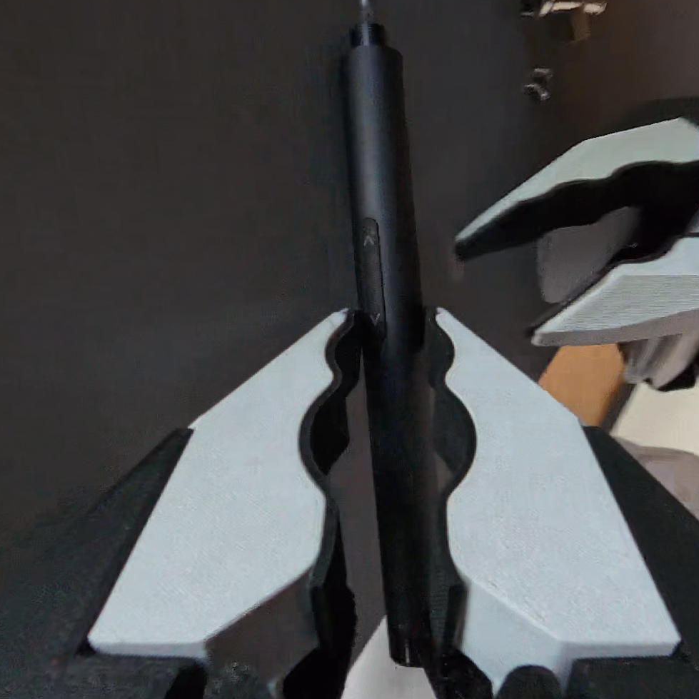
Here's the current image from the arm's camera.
Tell me if the slim black electric screwdriver at pixel (379,202) is nearer to the camera than 0.08 metres. Return a boolean.

false

Hey, which is nearer the camera, the surface at (227,412) or the surface at (692,592)? Reply in plain English.

The surface at (692,592), I think.

what is distance between the slim black electric screwdriver at pixel (379,202) and the surface at (227,412)
Reply in plain English.

About 0.067 metres, straight-line.

